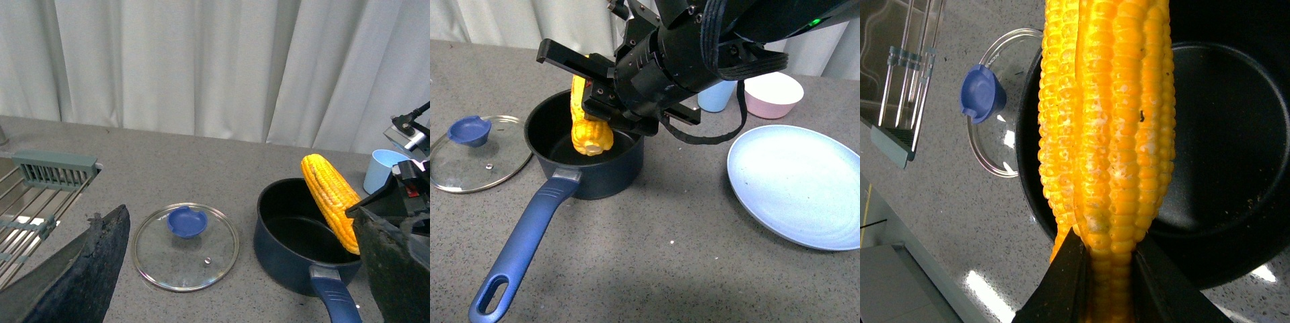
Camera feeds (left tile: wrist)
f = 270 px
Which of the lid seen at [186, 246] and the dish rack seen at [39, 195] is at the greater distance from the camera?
dish rack
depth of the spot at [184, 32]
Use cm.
59.5
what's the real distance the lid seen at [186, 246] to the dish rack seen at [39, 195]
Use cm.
41.2
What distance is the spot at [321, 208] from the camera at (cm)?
35.4
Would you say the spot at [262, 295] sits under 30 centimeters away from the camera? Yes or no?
No.
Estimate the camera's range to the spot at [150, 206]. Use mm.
500
